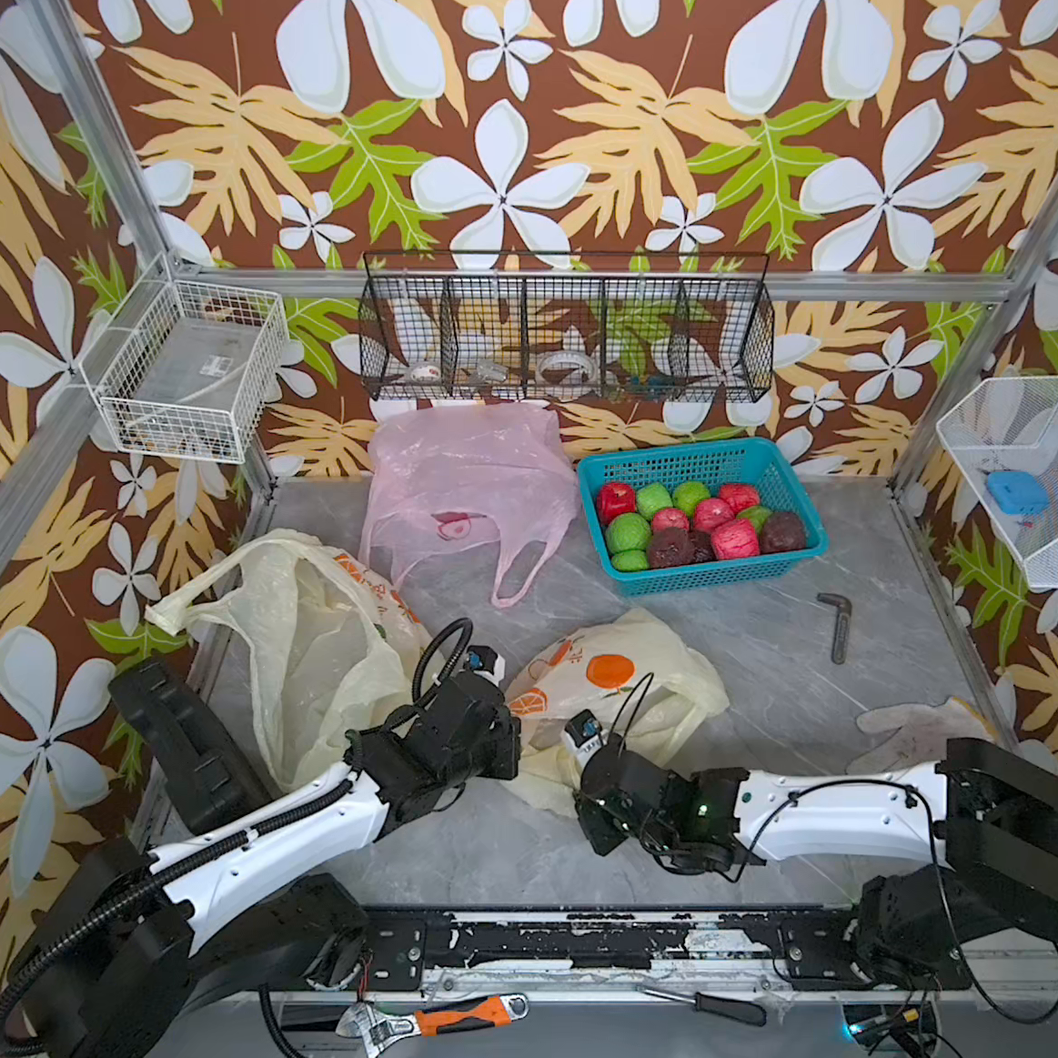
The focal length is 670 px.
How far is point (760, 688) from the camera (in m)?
0.97
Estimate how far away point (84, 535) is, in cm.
78.6
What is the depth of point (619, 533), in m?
1.08
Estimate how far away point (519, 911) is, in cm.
79.5
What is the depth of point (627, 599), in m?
1.05
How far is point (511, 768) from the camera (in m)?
0.74
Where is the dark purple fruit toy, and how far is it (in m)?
(672, 546), 0.993 m
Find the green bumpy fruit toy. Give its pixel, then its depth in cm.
(653, 498), 111.9 cm
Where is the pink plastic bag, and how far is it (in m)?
(515, 467), 1.096 m
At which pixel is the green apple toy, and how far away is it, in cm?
(688, 495), 113.3 cm
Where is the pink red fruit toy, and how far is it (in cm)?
(669, 517), 108.9 cm
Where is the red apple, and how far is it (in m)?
(613, 498), 1.112 m
